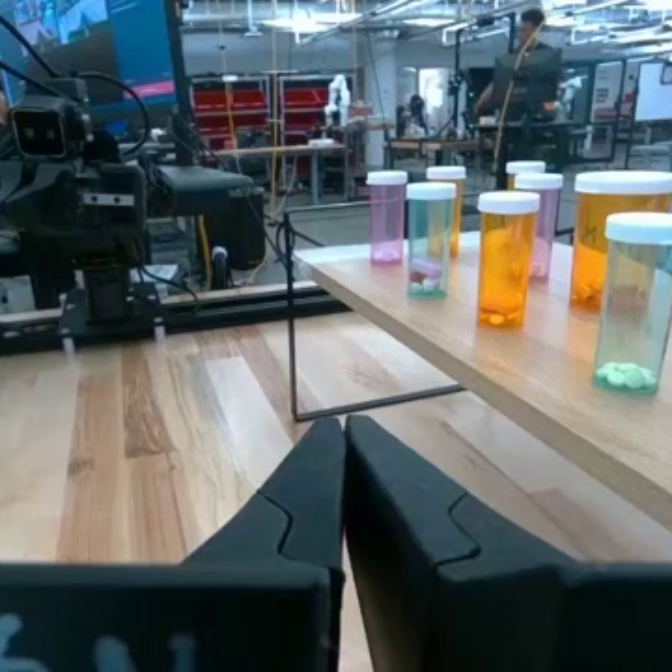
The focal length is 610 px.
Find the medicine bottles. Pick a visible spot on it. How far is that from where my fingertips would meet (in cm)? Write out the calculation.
Where the fingertips would meet: at (344, 440), depth ~ 10.9 cm
Medicine bottles: at (643, 297), depth ~ 21.5 cm
Ahead = object depth - fingertip depth = 21.5 - 10.9 = 10.6 cm
Right of the fingertips ~ 11.7 cm
Down from the fingertips ~ -3.3 cm
Distance = sqrt(ahead**2 + right**2 + down**2) = sqrt(10.6**2 + 11.7**2 + (-3.3)**2) = 16.1 cm
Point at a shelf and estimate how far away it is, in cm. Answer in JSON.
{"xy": [613, 420], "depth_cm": 20.5}
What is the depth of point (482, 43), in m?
3.689
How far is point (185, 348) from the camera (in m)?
0.710
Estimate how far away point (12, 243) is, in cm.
107.6
